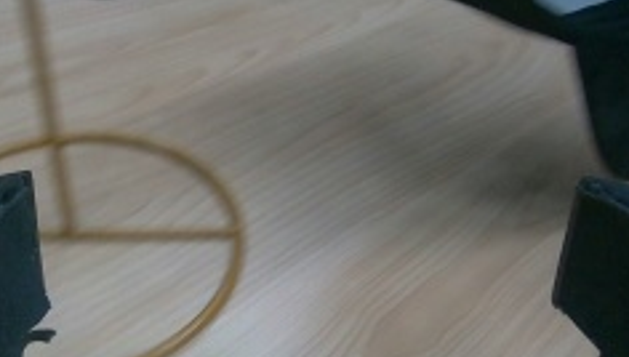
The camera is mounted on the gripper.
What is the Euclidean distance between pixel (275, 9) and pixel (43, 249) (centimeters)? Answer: Looks like 32 cm.
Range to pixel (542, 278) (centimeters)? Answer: 28 cm from the camera.
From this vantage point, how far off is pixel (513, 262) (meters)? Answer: Approximately 0.28 m.
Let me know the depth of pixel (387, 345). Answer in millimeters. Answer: Pixel (387, 345) sits about 236 mm away.
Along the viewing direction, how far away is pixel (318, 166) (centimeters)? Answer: Around 32 cm.
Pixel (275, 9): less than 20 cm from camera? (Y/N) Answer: N
